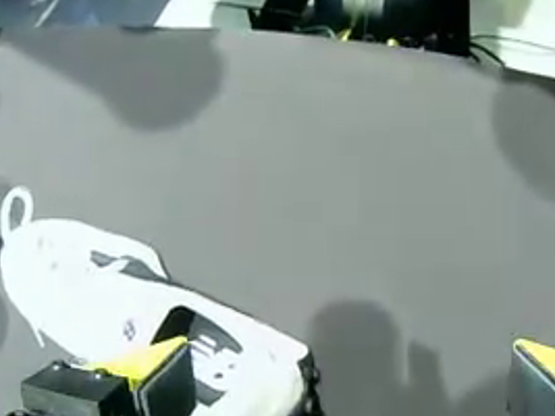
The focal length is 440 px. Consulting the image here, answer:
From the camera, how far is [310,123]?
1.350ft

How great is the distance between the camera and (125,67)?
1.583ft

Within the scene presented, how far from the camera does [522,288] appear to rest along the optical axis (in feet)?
1.039

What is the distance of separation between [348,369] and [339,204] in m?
0.138

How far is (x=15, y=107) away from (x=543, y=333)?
0.634 metres

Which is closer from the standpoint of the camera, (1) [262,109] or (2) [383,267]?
(2) [383,267]

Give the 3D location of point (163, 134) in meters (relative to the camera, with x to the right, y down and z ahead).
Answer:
(-0.118, -0.073, 0.434)

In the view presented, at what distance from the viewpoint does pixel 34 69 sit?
51.6cm

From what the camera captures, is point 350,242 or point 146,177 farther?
point 146,177

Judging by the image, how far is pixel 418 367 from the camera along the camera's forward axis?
30.9 cm

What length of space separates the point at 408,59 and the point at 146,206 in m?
0.301

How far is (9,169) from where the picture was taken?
452mm

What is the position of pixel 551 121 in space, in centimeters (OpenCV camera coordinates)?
(27.1, -8.6, 37.2)

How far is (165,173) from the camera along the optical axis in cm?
41.4

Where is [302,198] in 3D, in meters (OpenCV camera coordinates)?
(0.021, -0.008, 0.381)

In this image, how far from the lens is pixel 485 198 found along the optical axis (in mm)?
354

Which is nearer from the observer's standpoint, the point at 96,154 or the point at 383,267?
the point at 383,267

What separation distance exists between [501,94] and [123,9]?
5.919ft

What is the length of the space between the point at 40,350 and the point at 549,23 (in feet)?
3.186

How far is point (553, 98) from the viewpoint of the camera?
1.256ft

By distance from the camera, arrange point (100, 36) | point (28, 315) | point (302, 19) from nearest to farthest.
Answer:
point (28, 315) → point (100, 36) → point (302, 19)

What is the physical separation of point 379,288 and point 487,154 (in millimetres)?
162

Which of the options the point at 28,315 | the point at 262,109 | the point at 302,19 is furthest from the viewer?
the point at 302,19
